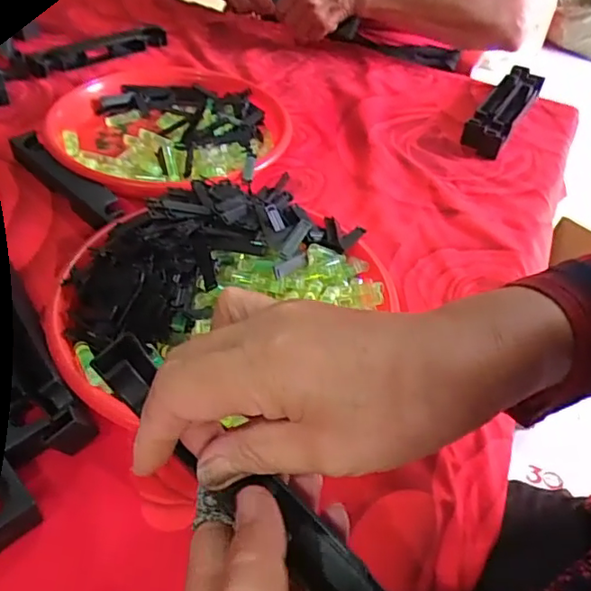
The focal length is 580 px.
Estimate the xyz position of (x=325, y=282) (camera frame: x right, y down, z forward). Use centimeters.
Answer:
(2.3, -1.0, 44.8)

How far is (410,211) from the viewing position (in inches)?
22.84

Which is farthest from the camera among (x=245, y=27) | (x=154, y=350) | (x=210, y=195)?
(x=245, y=27)

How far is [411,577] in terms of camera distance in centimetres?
33.3

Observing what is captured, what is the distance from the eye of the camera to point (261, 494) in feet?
0.745

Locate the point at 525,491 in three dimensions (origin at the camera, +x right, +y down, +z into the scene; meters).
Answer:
(0.171, 0.146, 0.431)

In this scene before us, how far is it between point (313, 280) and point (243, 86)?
0.336 m

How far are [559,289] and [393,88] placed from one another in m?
0.582

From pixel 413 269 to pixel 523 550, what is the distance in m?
0.237

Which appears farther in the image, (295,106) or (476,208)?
(295,106)

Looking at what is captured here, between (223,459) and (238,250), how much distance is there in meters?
0.233

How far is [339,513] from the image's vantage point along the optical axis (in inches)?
9.98

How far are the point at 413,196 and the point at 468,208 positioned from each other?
0.186ft

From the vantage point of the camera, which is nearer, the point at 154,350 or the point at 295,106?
the point at 154,350

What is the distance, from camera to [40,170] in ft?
1.831

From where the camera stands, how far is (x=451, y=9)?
0.797 m

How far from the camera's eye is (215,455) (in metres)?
0.236

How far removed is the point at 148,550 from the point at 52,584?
52 mm

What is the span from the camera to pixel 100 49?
75.2 cm

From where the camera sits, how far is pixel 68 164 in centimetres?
54.7

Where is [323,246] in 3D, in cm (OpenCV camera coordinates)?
(2.3, -3.9, 46.4)

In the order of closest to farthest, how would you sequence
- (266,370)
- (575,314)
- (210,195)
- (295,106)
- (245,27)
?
(266,370) → (575,314) → (210,195) → (295,106) → (245,27)

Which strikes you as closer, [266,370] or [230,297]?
[266,370]
